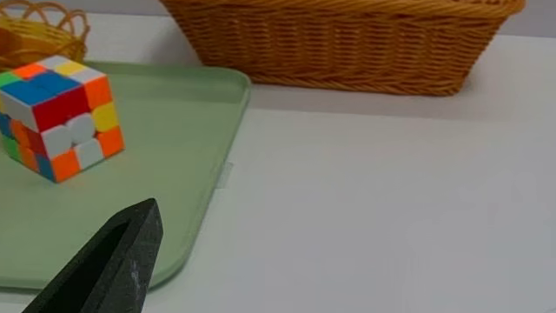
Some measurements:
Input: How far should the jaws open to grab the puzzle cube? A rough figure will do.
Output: roughly 7 cm
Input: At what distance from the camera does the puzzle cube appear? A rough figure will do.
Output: roughly 33 cm
